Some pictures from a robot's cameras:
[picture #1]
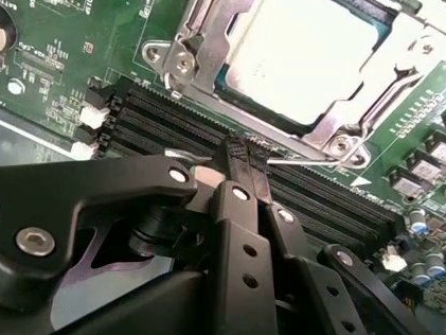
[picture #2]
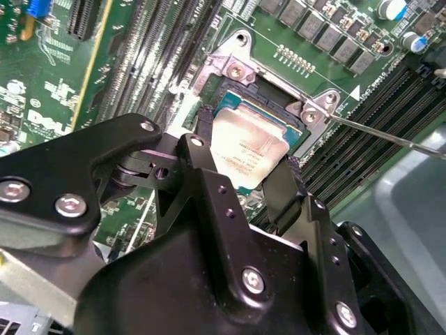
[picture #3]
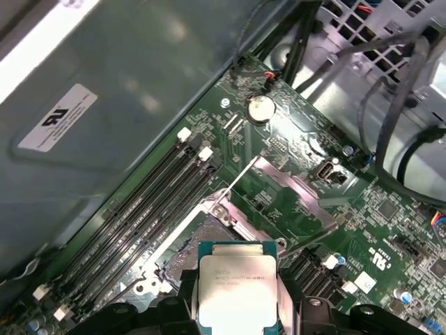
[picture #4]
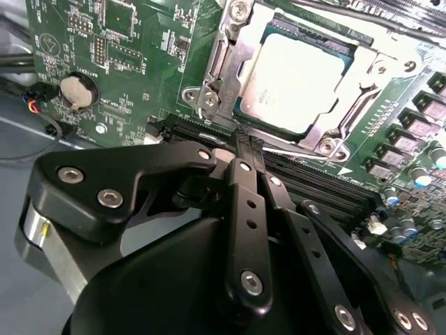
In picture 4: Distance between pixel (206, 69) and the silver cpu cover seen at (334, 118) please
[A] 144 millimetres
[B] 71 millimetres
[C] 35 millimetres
[B]

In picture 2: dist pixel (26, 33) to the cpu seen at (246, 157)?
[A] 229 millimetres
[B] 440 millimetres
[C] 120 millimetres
[C]

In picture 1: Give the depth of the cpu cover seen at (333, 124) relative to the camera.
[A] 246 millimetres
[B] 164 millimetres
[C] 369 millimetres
[B]

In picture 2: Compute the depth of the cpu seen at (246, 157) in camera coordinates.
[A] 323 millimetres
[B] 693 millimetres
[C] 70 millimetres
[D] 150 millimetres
[D]

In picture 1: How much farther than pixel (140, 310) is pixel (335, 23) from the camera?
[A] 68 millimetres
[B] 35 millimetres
[A]

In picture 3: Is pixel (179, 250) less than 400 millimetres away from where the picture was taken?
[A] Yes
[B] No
[A]

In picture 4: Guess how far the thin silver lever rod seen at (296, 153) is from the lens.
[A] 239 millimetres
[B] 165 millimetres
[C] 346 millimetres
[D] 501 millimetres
[B]

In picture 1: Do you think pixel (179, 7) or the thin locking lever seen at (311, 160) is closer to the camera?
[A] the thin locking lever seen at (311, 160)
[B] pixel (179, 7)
[B]

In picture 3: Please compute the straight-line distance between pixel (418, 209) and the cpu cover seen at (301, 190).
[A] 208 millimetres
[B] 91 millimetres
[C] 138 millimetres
[B]

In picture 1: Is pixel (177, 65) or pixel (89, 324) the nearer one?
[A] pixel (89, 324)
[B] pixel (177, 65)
[A]

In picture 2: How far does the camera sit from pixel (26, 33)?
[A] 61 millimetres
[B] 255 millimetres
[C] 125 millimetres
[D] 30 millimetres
[C]

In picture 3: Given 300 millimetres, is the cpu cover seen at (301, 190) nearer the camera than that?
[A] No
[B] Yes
[B]

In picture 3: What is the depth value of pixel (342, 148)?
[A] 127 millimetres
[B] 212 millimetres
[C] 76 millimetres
[B]

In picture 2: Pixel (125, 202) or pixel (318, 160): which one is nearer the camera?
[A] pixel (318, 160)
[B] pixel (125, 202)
[A]

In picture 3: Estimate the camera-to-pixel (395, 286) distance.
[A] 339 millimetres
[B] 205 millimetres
[B]

